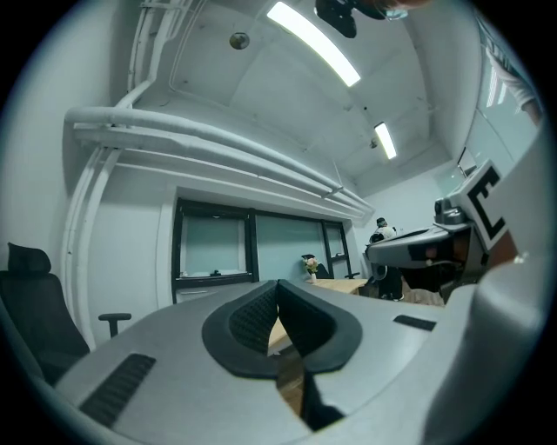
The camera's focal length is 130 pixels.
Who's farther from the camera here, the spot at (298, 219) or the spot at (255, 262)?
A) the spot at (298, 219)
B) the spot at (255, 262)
A
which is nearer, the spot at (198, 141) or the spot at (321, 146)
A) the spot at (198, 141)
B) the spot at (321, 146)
A
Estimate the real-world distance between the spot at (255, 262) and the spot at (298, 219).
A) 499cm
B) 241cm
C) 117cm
C
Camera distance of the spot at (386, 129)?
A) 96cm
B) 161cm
B
